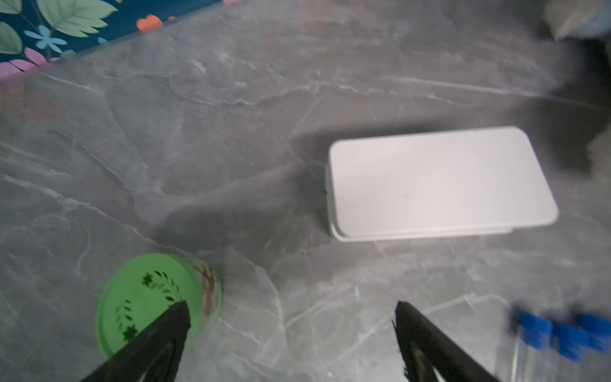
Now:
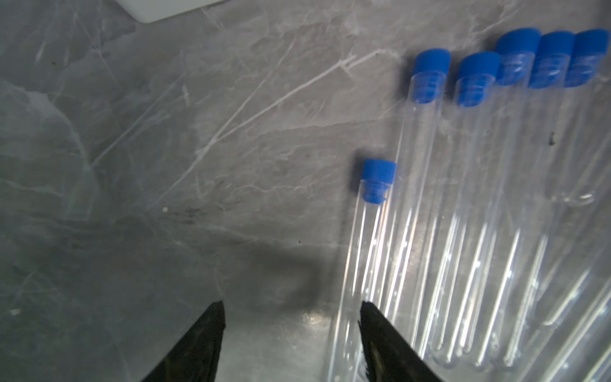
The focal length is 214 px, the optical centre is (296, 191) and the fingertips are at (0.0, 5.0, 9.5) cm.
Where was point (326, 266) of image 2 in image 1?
out of view
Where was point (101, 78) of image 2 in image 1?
[303, 268]
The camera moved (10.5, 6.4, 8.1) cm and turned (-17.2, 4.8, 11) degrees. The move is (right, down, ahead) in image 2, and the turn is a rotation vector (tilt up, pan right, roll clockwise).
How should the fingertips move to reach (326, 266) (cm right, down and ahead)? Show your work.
Same point in image 1: out of view, so can't triangulate
Depth by eye ≈ 11.9 cm
Right of the camera ≈ 1.7 cm
Down from the camera ≈ 3.9 cm
From the fingertips = (right, down, depth) - fingertips = (1.7, 3.9, 11.9) - (0.0, 5.0, 9.5) = (1.7, -1.1, 2.4) cm
Between the fingers? no
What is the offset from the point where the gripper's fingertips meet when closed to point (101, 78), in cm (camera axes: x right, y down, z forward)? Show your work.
Same point in image 1: (303, 268)
Lens distortion: small
With the camera's turn undone = (303, 268) rotated by (17.2, -4.8, -11) degrees = (293, 200)
Shift in x = 293 - 101 = 192 px
Pixels from centre = 293 - 296 = -3 px
Depth = (focal length × move right - pixels from centre × move ahead) / shift = (214 × 10.5 - (-3) × 8.1) / 192 = (2247 - (-24.3)) / 192 = 2271.3 / 192 = 11.8 cm
Right of the camera ≈ -10.8 cm
Down from the camera ≈ -5.9 cm
From the fingertips = (right, down, depth) - fingertips = (-10.8, -5.9, 11.8) - (0.0, 5.0, 9.5) = (-10.8, -10.9, 2.3) cm
Between the fingers? no
